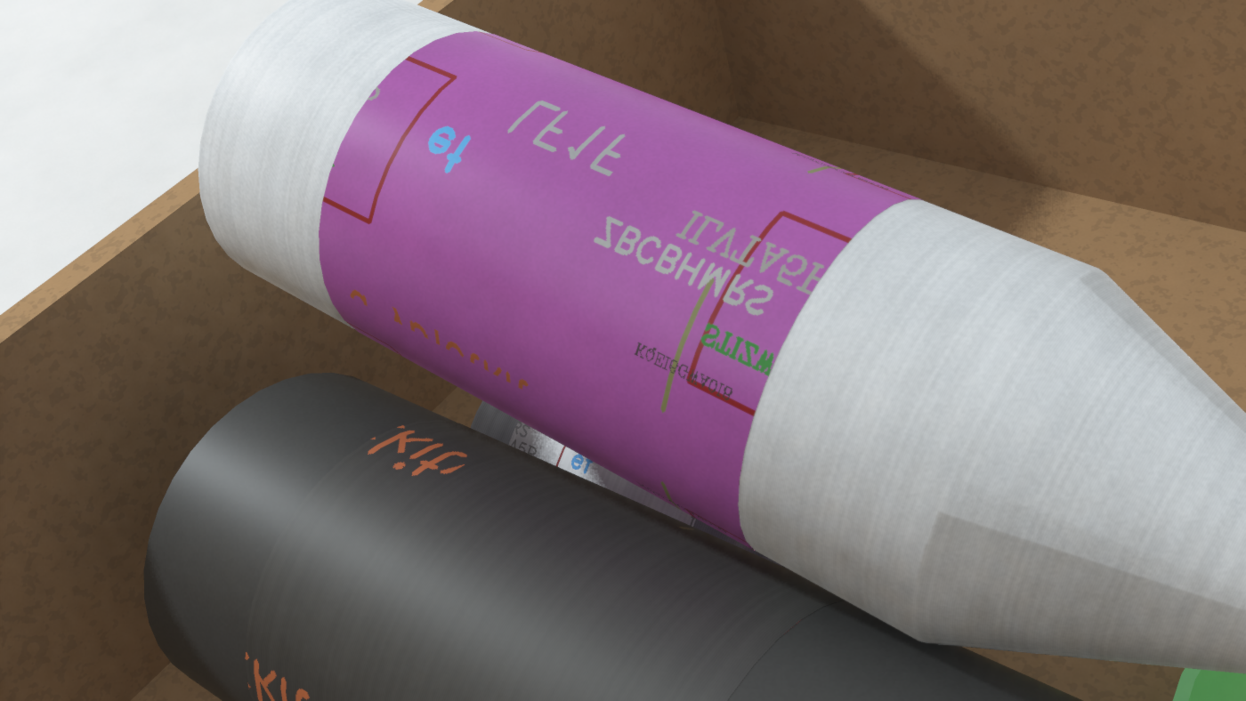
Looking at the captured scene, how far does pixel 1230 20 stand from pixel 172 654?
1.091ft

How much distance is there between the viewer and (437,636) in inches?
11.33

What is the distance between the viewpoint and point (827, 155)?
0.529 m

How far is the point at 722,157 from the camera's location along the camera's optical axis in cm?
27.5

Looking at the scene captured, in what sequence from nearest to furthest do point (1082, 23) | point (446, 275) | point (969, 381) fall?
point (969, 381) → point (446, 275) → point (1082, 23)

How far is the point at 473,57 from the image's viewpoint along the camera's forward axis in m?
0.306

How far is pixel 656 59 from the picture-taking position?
20.15 inches

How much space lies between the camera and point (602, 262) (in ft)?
0.879

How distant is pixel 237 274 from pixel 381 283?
11.1cm

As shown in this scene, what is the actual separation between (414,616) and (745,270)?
101 millimetres

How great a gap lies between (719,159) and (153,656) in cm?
24.0

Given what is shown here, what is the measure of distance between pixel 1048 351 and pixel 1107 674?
143 mm

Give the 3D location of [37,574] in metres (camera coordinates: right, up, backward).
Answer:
(-0.153, -0.058, -0.374)

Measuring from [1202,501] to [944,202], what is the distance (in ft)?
0.903

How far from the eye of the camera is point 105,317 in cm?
36.8

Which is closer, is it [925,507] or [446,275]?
[925,507]

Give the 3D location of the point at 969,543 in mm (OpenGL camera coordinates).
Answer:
(57, -32, -235)

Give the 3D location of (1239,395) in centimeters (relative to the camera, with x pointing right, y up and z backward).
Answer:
(17.2, -1.3, -40.0)

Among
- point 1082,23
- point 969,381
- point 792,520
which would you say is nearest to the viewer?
point 969,381

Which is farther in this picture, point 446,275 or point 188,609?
point 188,609

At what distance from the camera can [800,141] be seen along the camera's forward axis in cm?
54.0

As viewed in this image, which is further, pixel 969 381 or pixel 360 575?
pixel 360 575

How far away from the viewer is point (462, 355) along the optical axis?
0.966 ft
